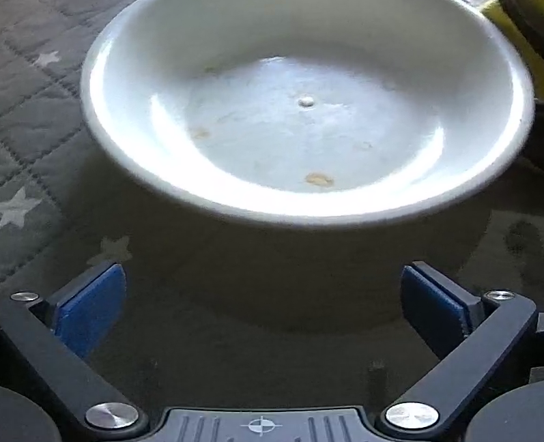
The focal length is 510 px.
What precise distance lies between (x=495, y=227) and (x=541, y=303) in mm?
44

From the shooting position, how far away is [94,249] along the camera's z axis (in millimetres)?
215

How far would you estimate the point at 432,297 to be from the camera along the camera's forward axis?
0.12m

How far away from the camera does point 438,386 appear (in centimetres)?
7.2

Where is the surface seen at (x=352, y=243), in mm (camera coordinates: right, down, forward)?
(34, 10, 217)

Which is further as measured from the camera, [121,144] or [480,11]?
[480,11]

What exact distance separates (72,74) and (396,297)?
23.8 centimetres

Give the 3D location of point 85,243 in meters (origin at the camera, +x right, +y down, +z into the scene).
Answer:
(-0.082, 0.012, 0.217)

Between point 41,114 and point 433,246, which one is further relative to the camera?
point 41,114

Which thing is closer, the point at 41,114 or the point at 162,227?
the point at 162,227

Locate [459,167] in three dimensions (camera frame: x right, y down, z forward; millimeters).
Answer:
(80, -21, 206)

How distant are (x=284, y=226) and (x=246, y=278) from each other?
0.04m

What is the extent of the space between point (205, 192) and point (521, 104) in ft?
0.49

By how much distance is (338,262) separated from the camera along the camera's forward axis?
0.692 ft

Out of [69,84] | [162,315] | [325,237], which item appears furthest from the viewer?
[69,84]

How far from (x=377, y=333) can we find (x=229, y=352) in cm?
5.6

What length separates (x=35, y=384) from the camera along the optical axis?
71 millimetres

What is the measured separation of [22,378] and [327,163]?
0.617ft

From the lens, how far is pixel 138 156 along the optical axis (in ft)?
0.64

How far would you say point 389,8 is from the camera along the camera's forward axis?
0.29m

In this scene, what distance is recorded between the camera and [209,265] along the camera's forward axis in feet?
0.69

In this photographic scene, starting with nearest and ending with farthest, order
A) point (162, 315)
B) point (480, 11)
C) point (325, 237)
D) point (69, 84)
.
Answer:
1. point (162, 315)
2. point (325, 237)
3. point (480, 11)
4. point (69, 84)

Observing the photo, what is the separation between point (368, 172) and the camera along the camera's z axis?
23.8 cm
